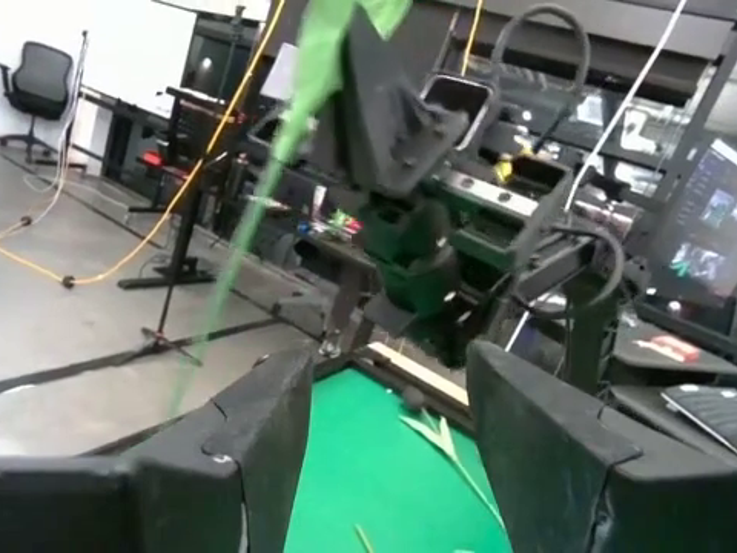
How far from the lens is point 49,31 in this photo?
432.9 centimetres

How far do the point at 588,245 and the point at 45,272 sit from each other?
2.985 m

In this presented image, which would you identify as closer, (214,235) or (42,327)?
(42,327)

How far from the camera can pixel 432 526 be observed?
556 mm

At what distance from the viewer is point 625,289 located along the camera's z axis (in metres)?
0.499

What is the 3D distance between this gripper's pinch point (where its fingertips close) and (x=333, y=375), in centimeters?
73.1

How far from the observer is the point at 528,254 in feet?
0.734

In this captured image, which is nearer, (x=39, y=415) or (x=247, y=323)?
(x=39, y=415)

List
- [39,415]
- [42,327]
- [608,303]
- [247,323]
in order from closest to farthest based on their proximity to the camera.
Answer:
[608,303] → [39,415] → [42,327] → [247,323]

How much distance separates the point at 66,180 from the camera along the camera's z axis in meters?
4.375

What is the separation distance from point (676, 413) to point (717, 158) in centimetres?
54.1

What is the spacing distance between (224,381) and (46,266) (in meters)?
1.357

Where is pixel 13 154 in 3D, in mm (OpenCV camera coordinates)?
(-3314, -1138, 4442)

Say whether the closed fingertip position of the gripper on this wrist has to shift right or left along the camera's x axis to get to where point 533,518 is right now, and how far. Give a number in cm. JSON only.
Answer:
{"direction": "right", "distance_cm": 2.1}

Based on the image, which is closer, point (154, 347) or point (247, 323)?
point (154, 347)

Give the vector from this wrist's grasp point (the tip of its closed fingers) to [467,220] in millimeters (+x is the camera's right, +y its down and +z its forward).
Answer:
(42, -47, 128)

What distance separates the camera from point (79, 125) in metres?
4.666

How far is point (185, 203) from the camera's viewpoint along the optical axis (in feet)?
9.380

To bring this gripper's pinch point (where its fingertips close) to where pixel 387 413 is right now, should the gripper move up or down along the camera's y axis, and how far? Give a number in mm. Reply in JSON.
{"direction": "down", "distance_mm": 191}

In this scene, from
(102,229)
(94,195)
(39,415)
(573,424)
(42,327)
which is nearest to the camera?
(573,424)

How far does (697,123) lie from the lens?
9.927 ft

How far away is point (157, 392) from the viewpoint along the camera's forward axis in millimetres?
2064

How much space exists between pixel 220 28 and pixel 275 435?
4.445m

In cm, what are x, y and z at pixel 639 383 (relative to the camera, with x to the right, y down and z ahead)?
(58.8, 23.3, 110.3)

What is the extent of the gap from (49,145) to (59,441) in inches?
157.88

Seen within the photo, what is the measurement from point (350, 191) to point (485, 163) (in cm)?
8.7

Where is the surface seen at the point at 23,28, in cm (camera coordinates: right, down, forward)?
(-302.6, -217.7, 419.2)
